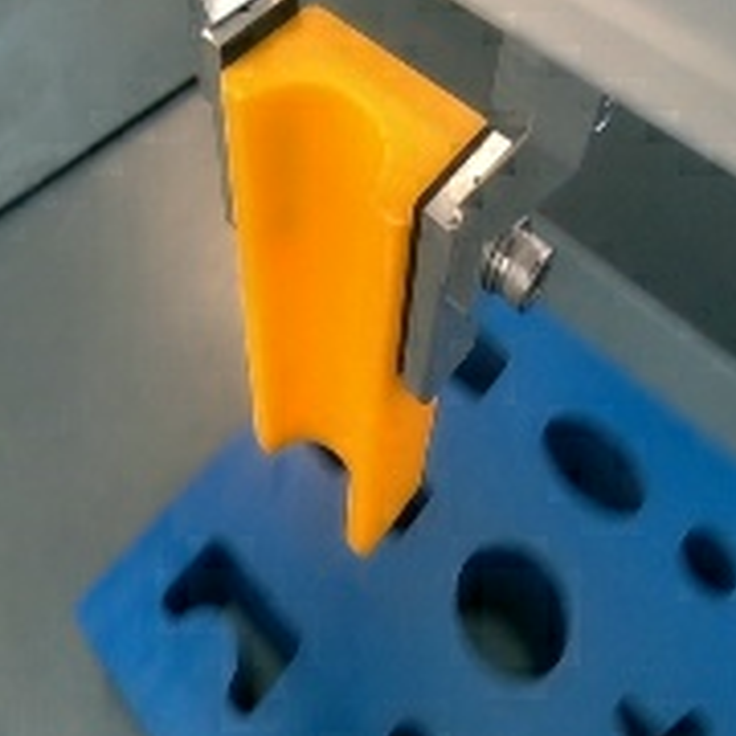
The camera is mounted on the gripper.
is the spot at pixel [570, 198] more distant from the lens than the orange arch block at [308, 271]
Answer:
Yes.
The spot at pixel [517, 488] — depth, in inches? Round it. Tell me briefly.
Answer:
Estimated at 11 in.
For this image, determine the depth of the spot at pixel [312, 668]. [inches] Round it. Tell me briefly.
Answer:
Depth: 9 in.
am i right that the spot at pixel [537, 733] is further from camera than the spot at pixel [361, 104]
Answer:
Yes.
Compare the depth of the spot at pixel [47, 374] and the spot at pixel [247, 169]; which is closer to the camera? Tell me briefly.
Answer:
The spot at pixel [247, 169] is the nearer one.
Please compute the straight-line distance between the spot at pixel [312, 668] and the orange arch block at [308, 271]. [inches] Round it. Tell me briefly.
Answer:
Somewhere around 5 in.
